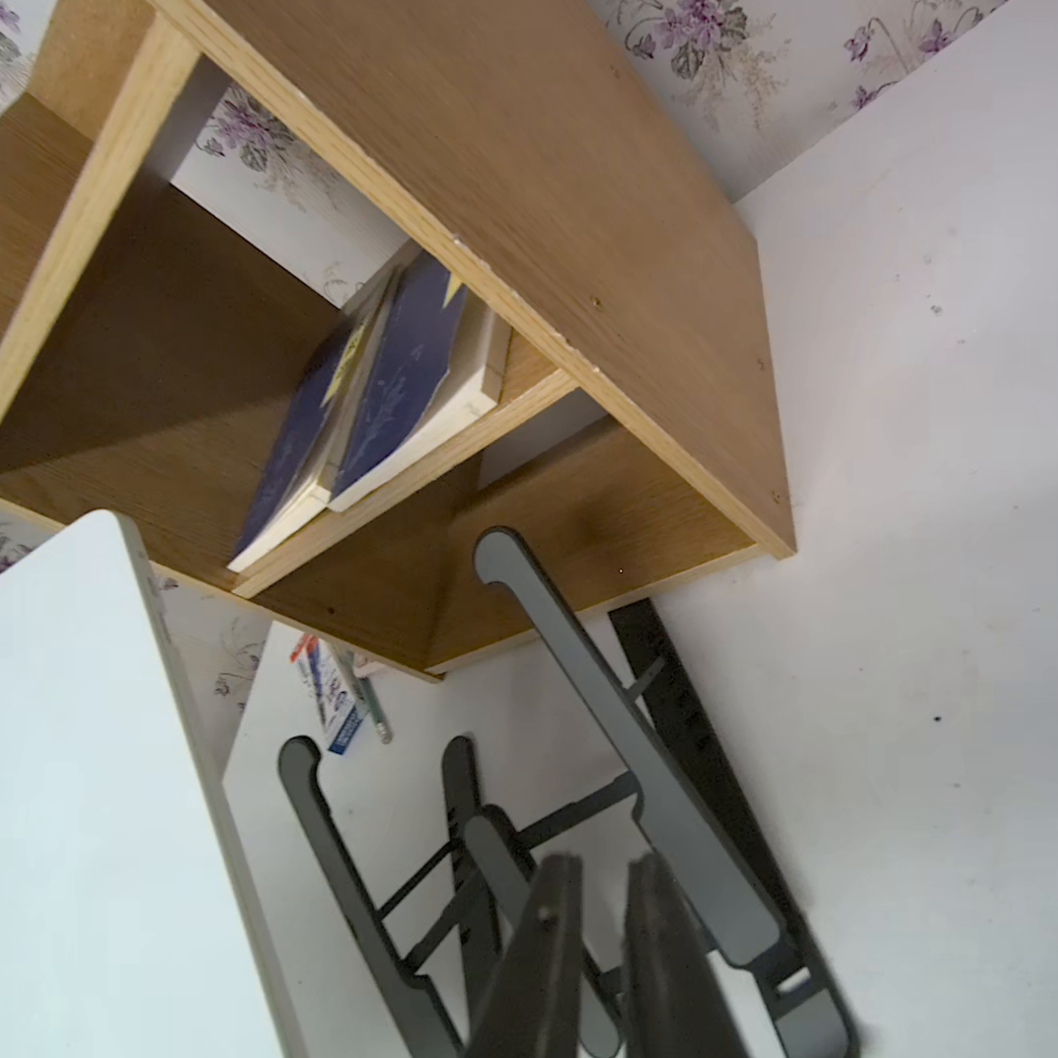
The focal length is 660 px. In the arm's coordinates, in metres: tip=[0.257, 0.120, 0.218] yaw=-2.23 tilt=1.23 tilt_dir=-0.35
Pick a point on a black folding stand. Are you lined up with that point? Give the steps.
Black folding stand: pixel (697, 824)
Going straight down, the gripper lands at: (1010, 984)
Error right in the image ≈ -0.087 m
Error up in the image ≈ 0.052 m
Image right, in the arm's axes = (cos(yaw), sin(yaw)) = (cos(-2.23), sin(-2.23)) = (-0.612, -0.790)
Image up, in the arm's axes = (-sin(yaw), cos(yaw)) = (0.790, -0.612)
Move = error right × image right + error up × image up = -0.087 × (-0.612, -0.790) + 0.052 × (0.790, -0.612) = (0.094, 0.037) m
Goal = tip + move = (0.257, 0.120) + (0.094, 0.037) = (0.351, 0.157) m
Length of the move = √(0.094² + 0.037²) = 0.101 m
Lined up (within 0.02 m)? 0.101 ≥ 0.02, so no
